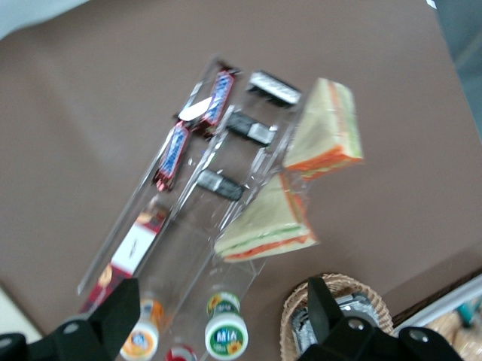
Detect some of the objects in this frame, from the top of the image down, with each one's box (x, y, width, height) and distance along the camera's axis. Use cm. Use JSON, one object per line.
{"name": "chocolate bar", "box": [176, 60, 64, 78], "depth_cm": 51.4}
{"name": "chocolate bar", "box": [247, 71, 54, 37], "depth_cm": 43.1}
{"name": "clear plastic tray", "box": [78, 92, 222, 267], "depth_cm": 57.4}
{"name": "chocolate bar", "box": [227, 111, 49, 36], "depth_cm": 42.9}
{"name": "chocolate bar", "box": [153, 122, 37, 69], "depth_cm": 51.3}
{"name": "chocolate bar", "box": [197, 169, 47, 32], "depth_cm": 43.7}
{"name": "chocolate bar", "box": [81, 196, 88, 116], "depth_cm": 46.0}
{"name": "wicker basket", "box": [280, 274, 113, 87], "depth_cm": 58.1}
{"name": "white bottle", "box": [205, 292, 44, 69], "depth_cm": 36.4}
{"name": "white bottle", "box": [120, 298, 43, 63], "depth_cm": 41.3}

